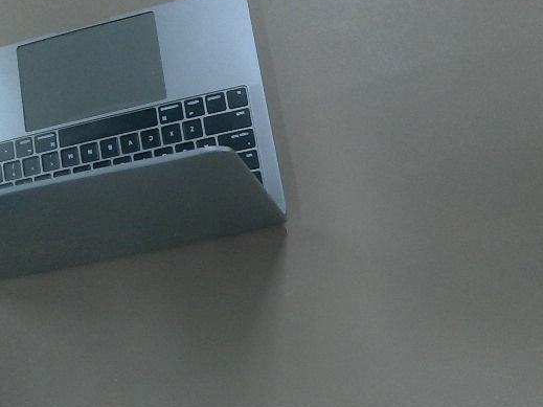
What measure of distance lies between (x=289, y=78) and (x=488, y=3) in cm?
17.4

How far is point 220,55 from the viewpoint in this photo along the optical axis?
1.387 feet

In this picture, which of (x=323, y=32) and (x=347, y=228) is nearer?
(x=347, y=228)

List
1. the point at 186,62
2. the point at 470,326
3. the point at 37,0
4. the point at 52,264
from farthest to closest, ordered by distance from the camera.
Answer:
1. the point at 37,0
2. the point at 186,62
3. the point at 52,264
4. the point at 470,326

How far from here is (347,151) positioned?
0.41 meters

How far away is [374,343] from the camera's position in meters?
0.38

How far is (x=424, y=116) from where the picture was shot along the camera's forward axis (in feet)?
1.31

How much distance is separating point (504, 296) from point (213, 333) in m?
0.23

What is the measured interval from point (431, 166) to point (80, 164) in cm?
30.1

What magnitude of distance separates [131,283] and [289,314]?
140mm

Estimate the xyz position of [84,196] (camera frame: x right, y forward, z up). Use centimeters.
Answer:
(-8.7, 22.6, 0.3)

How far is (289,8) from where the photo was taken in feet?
1.41

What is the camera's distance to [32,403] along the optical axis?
415mm

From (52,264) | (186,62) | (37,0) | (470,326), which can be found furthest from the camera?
(37,0)

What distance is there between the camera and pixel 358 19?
0.42 meters

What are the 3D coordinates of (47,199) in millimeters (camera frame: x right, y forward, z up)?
(-103, 222, 2)

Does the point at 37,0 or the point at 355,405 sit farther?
the point at 37,0

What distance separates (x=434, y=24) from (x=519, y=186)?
0.495ft

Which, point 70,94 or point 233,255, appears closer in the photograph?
point 233,255

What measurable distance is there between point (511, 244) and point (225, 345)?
0.24m

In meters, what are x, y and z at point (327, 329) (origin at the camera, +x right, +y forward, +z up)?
(0.046, 0.388, -0.101)

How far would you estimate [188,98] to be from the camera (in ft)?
1.38

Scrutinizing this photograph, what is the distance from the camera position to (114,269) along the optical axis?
0.42 metres
